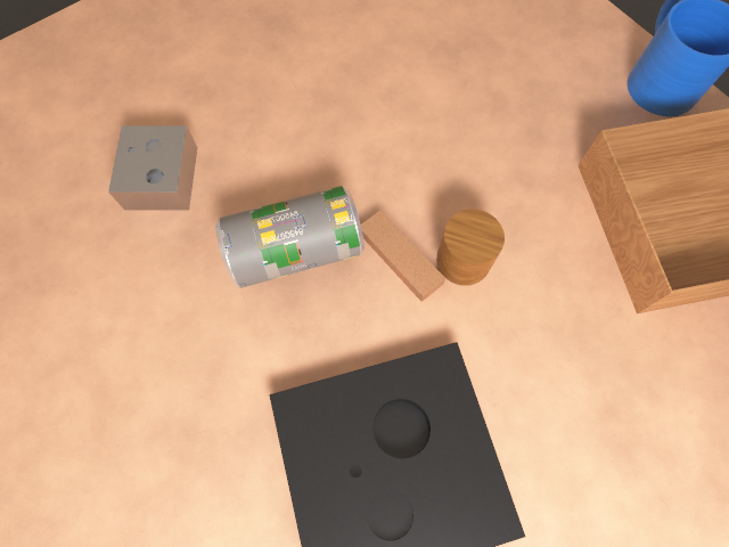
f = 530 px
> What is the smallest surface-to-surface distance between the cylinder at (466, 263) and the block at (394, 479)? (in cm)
Around 6.2 centimeters.
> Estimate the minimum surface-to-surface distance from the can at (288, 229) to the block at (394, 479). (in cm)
Around 9.9 centimeters.
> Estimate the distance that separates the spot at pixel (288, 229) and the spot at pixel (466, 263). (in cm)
Around 15.5 centimeters.
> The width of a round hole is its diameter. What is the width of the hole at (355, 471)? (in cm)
Around 0.9 centimeters.
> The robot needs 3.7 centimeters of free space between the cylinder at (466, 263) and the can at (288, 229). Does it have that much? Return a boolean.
True
